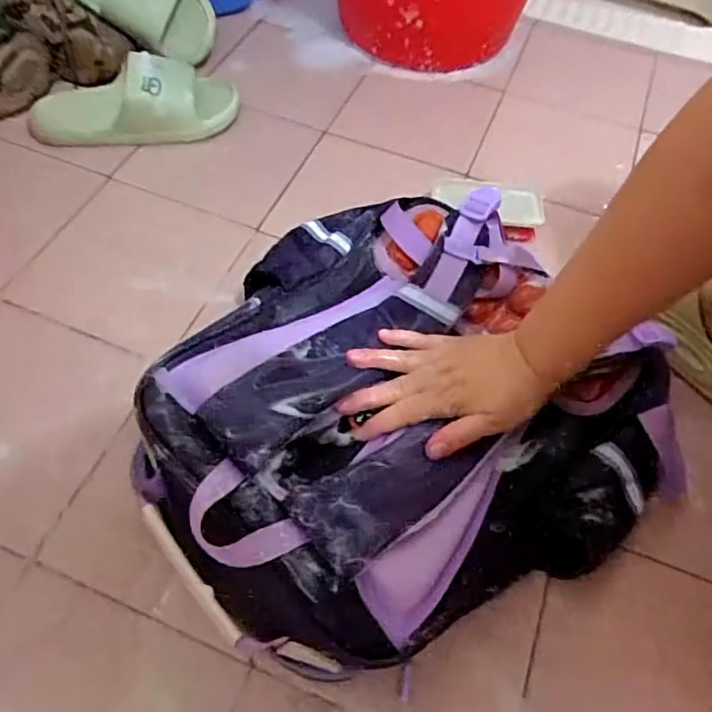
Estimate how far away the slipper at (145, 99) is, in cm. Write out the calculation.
Edges: (30, 109), (239, 109)
Real span across the view ≈ 26.4 cm
Span in the image = 239 - 30 = 209 px
Focal length ≈ 570 px
Distance = focal length × real span / span in the image = 570 × 26.4 / 209 = 72.0 cm
